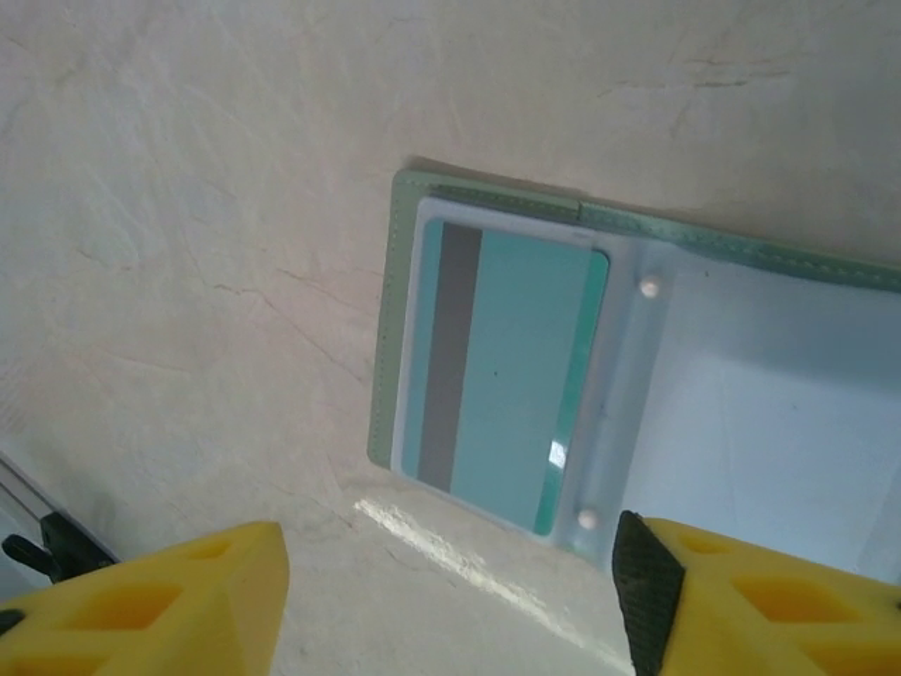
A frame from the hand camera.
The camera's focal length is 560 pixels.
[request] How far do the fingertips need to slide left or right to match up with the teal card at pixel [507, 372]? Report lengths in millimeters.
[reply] 16 mm to the right.
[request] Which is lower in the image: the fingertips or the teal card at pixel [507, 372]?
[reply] The fingertips.
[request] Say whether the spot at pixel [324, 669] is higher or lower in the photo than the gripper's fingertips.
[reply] Lower.
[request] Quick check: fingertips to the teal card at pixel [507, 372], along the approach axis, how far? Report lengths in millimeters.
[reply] Approx. 69 mm.
